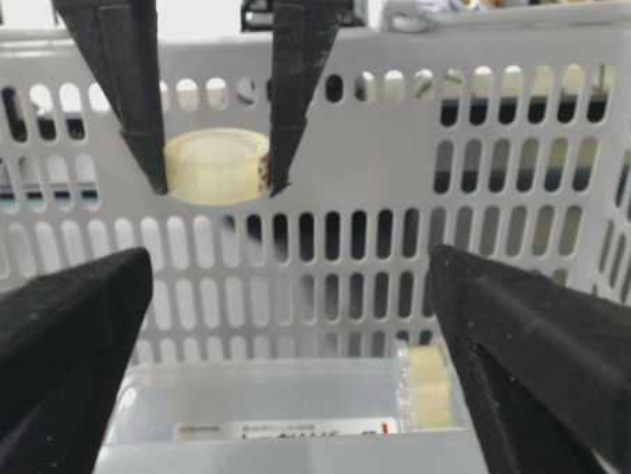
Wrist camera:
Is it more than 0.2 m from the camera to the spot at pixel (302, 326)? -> Yes.
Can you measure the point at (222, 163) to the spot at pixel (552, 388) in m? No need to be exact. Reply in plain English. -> The straight-line distance between the point at (222, 163) and the spot at pixel (552, 388) is 0.19 m.
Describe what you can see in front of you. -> A pale, slotted basket or crate fills most of the view, with a clear container bearing a printed label low down inside it. My dark gripper fingers are around a pale yellow, round object that looks like a roll of tape. Two more dark parts reach in from the lower left and right.
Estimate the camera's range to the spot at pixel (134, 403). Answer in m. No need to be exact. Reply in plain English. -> The z-distance from the camera to the spot at pixel (134, 403) is 0.44 m.
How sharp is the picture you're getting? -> Somewhat soft and blurry
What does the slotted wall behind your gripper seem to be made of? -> Light-coloured plastic
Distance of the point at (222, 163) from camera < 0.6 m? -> Yes.
